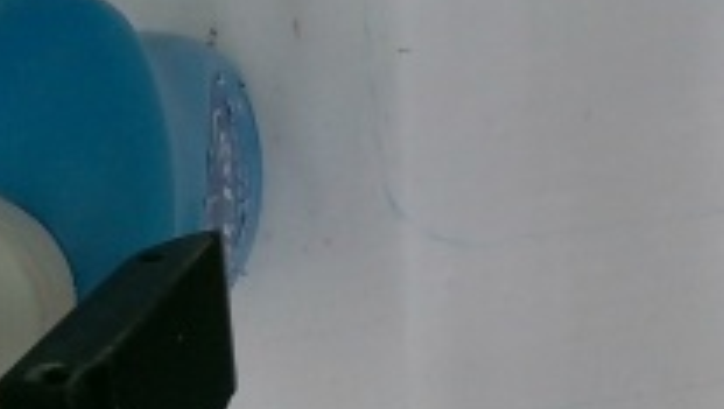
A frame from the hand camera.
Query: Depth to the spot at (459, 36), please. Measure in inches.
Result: approx. 11.2 inches
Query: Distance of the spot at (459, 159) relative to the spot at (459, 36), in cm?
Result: approx. 4.6 centimeters
